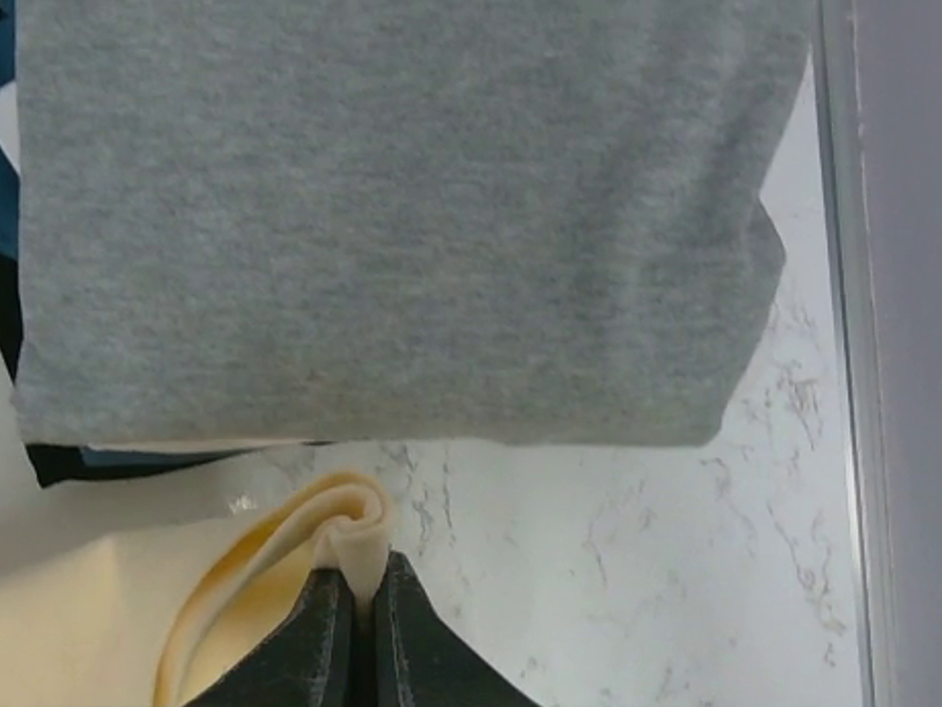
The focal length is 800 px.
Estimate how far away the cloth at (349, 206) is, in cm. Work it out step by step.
Real size ≈ 17.6 cm
Edges: (23, 206), (759, 206)
Apparent size = 759 − 23 = 736 px
Distance from the camera = focal length × real size / apparent size = 800 × 17.6 / 736 = 19.1 cm
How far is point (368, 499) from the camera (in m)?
0.144
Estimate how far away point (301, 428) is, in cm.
20.3
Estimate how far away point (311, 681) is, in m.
0.088
